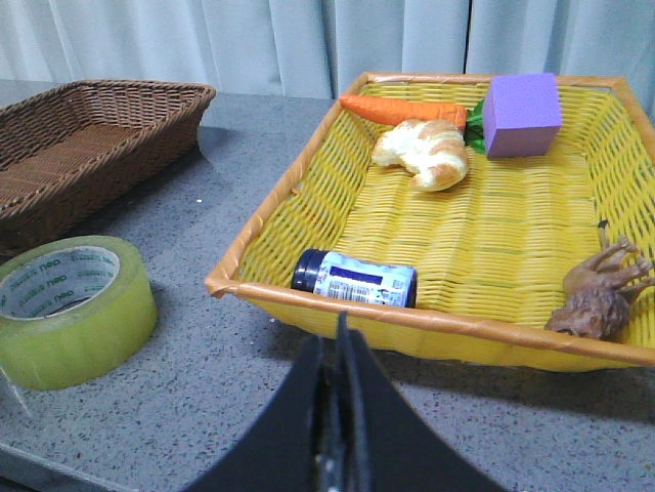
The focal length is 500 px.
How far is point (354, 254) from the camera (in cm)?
42.1
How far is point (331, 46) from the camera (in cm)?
75.3
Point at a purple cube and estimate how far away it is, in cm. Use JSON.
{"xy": [522, 113], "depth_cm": 48.2}
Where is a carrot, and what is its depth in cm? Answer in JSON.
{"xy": [381, 110], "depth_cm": 52.7}
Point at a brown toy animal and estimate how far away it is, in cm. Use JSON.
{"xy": [599, 292], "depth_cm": 30.6}
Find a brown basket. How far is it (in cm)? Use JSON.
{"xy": [83, 140], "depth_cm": 66.0}
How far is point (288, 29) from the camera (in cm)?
73.8
